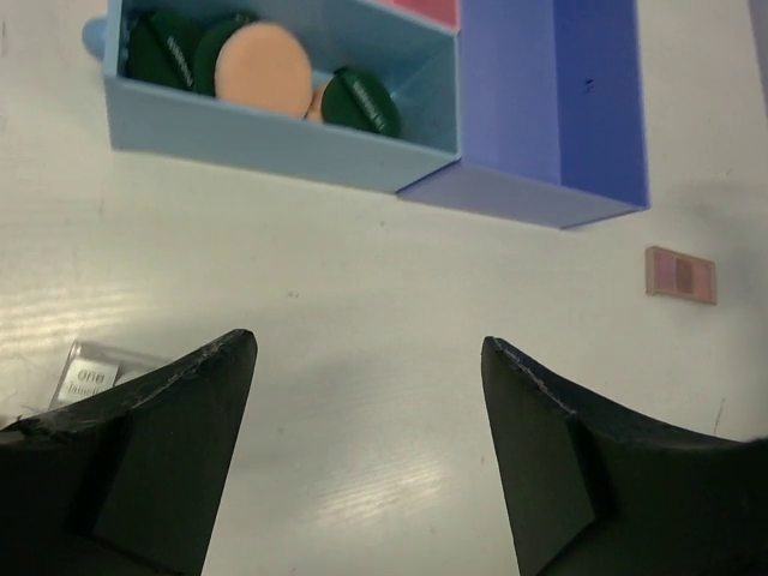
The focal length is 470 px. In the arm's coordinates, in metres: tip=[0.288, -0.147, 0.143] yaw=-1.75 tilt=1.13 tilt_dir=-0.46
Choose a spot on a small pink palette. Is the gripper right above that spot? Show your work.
Small pink palette: pixel (676, 275)
Where the gripper would land: (255, 356)
Error right in the image ~ 0.401 m
Error up in the image ~ 0.088 m
Image right, in the arm's axes = (cos(yaw), sin(yaw)) = (cos(-1.75), sin(-1.75)) = (-0.178, -0.984)
Image up, in the arm's axes = (-sin(yaw), cos(yaw)) = (0.984, -0.178)
Move = error right * image right + error up * image up = 0.401 * (-0.178, -0.984) + 0.088 * (0.984, -0.178) = (0.015, -0.410) m
Goal = tip + move = (0.288, -0.147) + (0.015, -0.410) = (0.303, -0.557) m
Length of the move = sqrt(0.015**2 + (-0.410)**2) = 0.410 m
Lined up (within 0.02 m)? 0.410 >= 0.02, so no
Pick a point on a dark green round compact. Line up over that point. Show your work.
Dark green round compact: pixel (358, 102)
Where the gripper would land: (255, 356)
Error right in the image ~ 0.042 m
Error up in the image ~ 0.148 m
Image right, in the arm's axes = (cos(yaw), sin(yaw)) = (cos(-1.75), sin(-1.75)) = (-0.178, -0.984)
Image up, in the arm's axes = (-sin(yaw), cos(yaw)) = (0.984, -0.178)
Move = error right * image right + error up * image up = 0.042 * (-0.178, -0.984) + 0.148 * (0.984, -0.178) = (0.138, -0.068) m
Goal = tip + move = (0.288, -0.147) + (0.138, -0.068) = (0.426, -0.215) m
Length of the move = sqrt(0.138**2 + (-0.068)**2) = 0.154 m
Lined up to begin with (within 0.02 m)? 0.154 >= 0.02, so no
